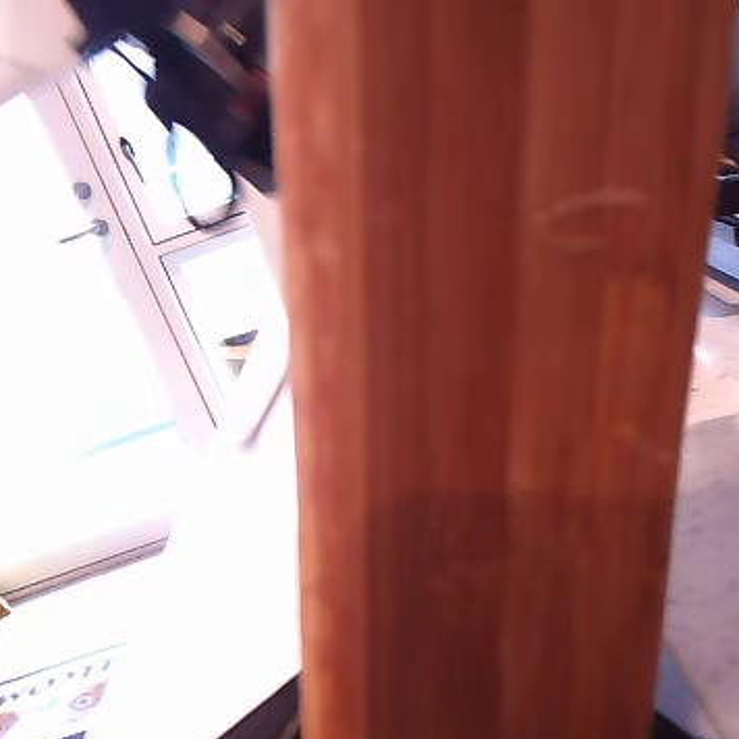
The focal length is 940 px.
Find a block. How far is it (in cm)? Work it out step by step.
Pixel: (488, 416)
Edges: (299, 498), (675, 498)
Span in pixels = 675 − 299 = 376 px
Real span ≈ 3.6 cm
Distance from the camera = focal length × real span ÷ span in pixels = 940 × 3.6 ÷ 376 = 9.0 cm
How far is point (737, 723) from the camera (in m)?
0.291
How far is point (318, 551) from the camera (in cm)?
9.1
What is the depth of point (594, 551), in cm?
9.3
